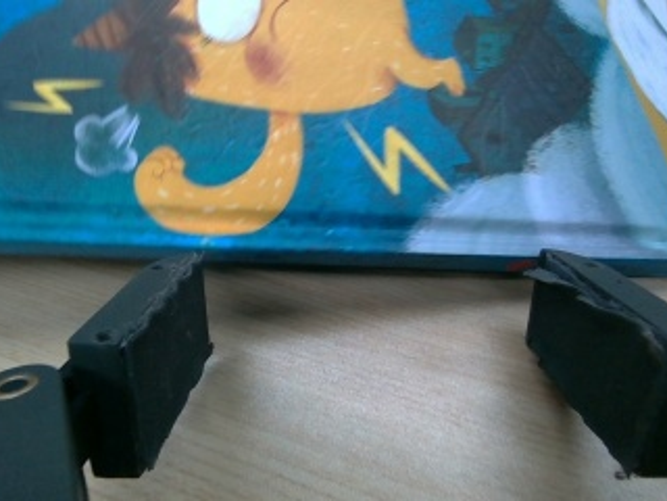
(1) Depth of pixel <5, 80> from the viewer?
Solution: 11.9 cm.
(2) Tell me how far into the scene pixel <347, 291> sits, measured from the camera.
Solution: 11.8 cm.
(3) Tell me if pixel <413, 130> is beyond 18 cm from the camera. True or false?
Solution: False.
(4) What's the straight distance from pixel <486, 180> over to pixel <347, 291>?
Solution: 4.4 cm.
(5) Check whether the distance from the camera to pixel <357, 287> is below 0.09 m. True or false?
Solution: False.
